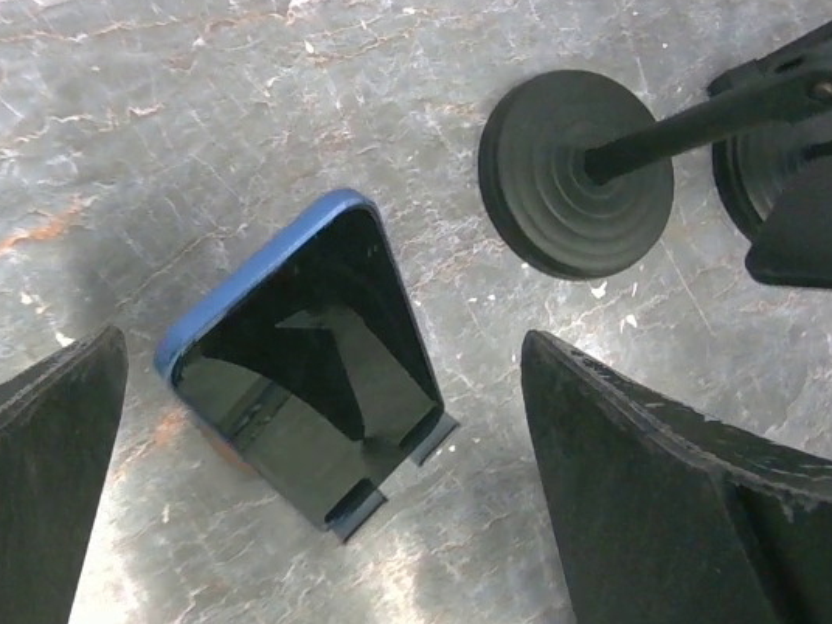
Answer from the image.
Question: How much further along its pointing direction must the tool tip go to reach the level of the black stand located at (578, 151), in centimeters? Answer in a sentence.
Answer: The black stand located at (578, 151) lies ahead of the gripper tips, along the gripper axis, by 18.3 cm.

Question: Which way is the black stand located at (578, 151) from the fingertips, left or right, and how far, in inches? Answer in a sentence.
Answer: Centering the tool tip on the black stand located at (578, 151) calls for a sideways translation of 5.0 in to the right.

